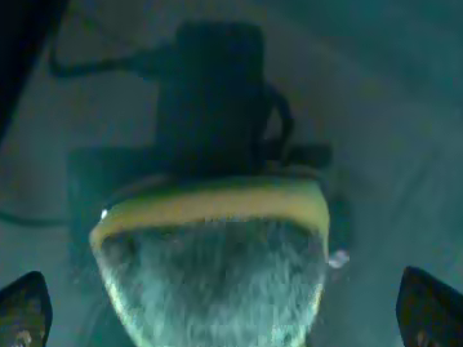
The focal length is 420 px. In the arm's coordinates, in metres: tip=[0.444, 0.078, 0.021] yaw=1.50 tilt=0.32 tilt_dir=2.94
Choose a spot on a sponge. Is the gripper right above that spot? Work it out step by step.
Sponge: at (214, 274)
Spot straight below the gripper: (221, 286)
Error right in the image ≈ -0.002 m
Error up in the image ≈ 0.003 m
Image right, in the arm's axes = (cos(yaw), sin(yaw)) = (cos(1.50), sin(1.50)) = (0.071, 0.997)
Image up, in the arm's axes = (-sin(yaw), cos(yaw)) = (-0.997, 0.071)
Move = error right · image right + error up · image up = -0.002 · (0.071, 0.997) + 0.003 · (-0.997, 0.071) = (-0.003, -0.002) m
New position = tip + move = (0.444, 0.078) + (-0.003, -0.002) = (0.441, 0.076) m
Length of the move = √((-0.003)² + (-0.002)²) = 0.004 m
Lined up (within 0.02 m)? 0.004 < 0.02, so yes
